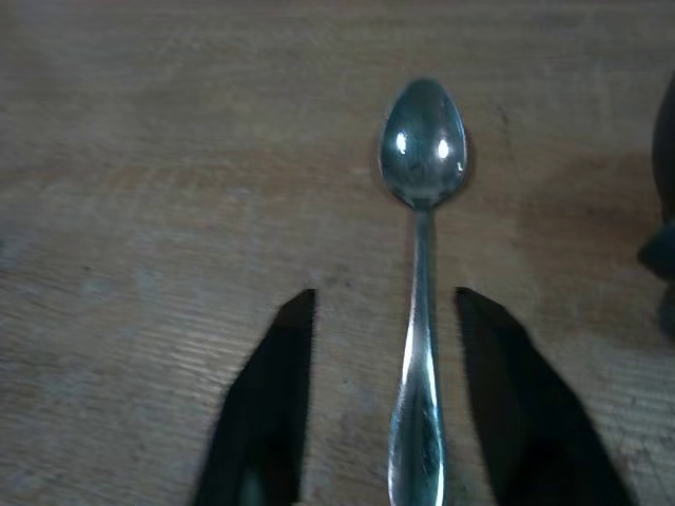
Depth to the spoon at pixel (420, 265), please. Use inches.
6.9in
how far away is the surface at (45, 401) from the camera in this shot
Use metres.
0.167m
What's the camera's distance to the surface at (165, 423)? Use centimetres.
15.6cm
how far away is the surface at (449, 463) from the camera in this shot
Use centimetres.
13.6cm
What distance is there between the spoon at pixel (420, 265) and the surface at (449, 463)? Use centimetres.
7.4cm
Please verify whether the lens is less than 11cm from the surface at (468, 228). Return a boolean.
false
